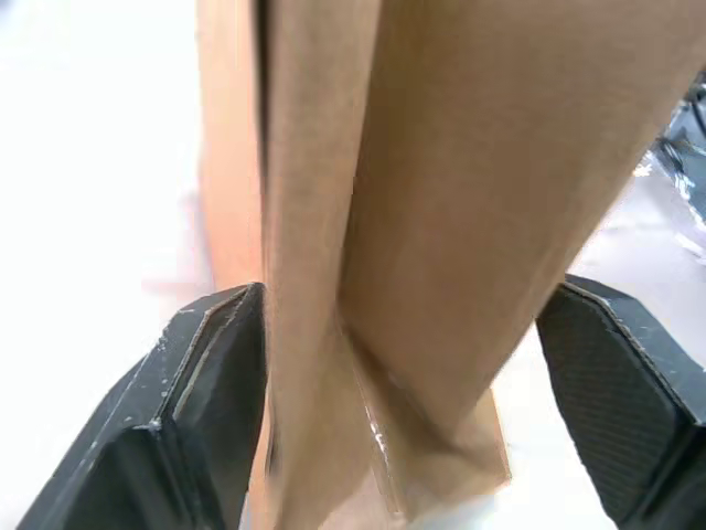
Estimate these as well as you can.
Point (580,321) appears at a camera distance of seventy-five millimetres.
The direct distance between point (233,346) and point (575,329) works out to fifty-nine millimetres.
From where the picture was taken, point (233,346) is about seventy-one millimetres away.
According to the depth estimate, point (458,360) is ninety-four millimetres from the camera.
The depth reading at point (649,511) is sixty-three millimetres.
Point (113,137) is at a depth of two hundred sixty-four millimetres.
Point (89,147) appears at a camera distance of two hundred fifty-three millimetres.
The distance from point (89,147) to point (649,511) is two hundred ninety-three millimetres.
